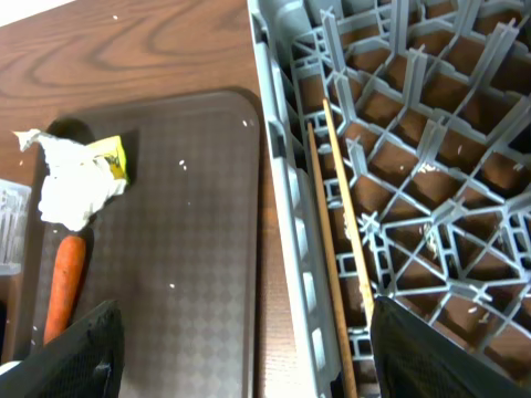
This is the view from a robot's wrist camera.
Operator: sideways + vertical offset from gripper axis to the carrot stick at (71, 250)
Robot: The sideways and vertical offset from the gripper's axis to the carrot stick at (71, 250) is 202 millimetres left and 148 millimetres down.
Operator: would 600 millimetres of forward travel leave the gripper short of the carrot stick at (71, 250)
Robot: no
